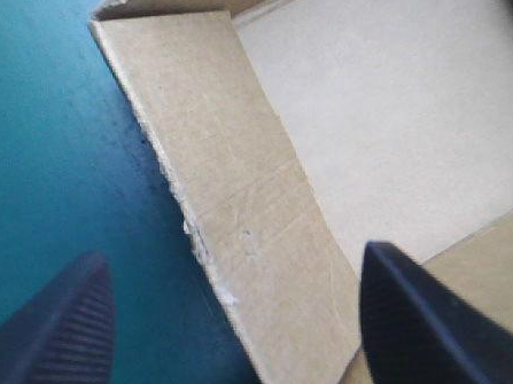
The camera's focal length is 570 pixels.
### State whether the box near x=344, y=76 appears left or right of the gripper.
Right

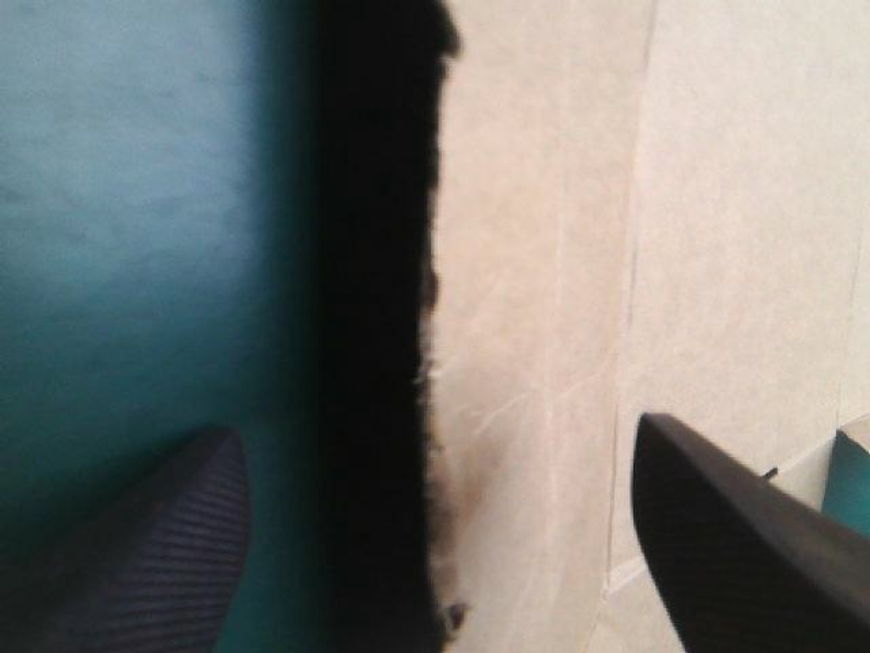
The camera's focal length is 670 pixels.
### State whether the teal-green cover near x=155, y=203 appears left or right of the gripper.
Left

